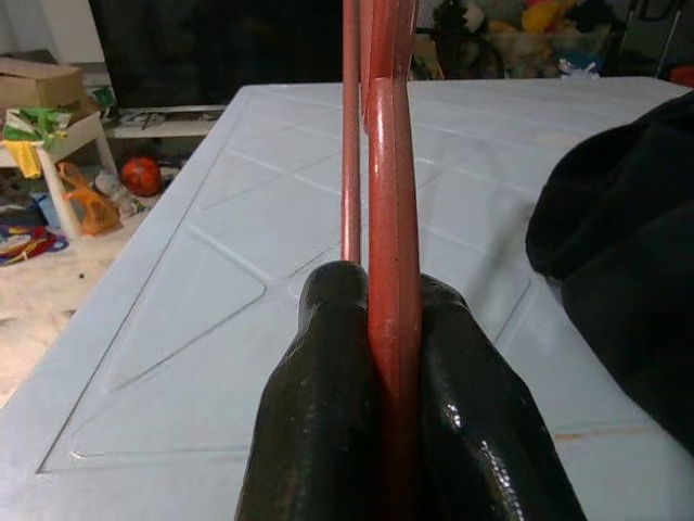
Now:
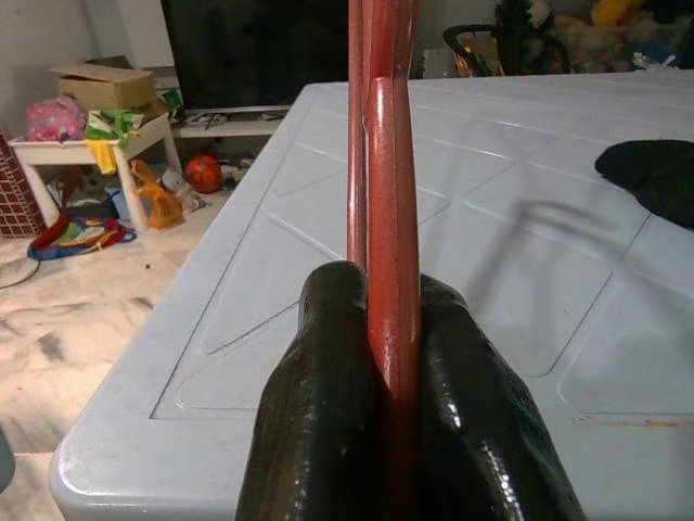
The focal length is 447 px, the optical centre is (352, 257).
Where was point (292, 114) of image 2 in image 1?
[224, 118]
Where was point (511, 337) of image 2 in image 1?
hidden
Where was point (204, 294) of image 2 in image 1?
[113, 322]
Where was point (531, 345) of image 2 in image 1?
hidden
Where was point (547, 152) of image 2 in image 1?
[475, 159]
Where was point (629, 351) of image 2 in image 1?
[542, 363]
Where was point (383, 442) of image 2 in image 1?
on the gripper
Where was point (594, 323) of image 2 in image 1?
[511, 336]
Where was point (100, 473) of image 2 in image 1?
out of view
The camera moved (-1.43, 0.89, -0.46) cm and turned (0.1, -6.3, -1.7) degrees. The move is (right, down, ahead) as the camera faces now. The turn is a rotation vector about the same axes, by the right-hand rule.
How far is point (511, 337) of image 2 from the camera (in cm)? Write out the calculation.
In image 1: hidden, so can't triangulate
Depth by eye ≈ 18.5 cm
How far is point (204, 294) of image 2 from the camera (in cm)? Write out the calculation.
In image 1: (113, 322)
Lens distortion: small
Without the rotation = (113, 322) rotated by (-0.1, 6.3, 1.7) degrees = (171, 313)
Shift in x = 171 - 204 = -33 px
Pixels from centre = 171 - 352 = -181 px
Depth = (focal length × move right - pixels from centre × move ahead) / shift = (447 × (-1.43) - (-181) × (-0.46)) / (-33) = (-639.21 - 83.26) / (-33) = -722.47 / (-33) = 21.9 cm
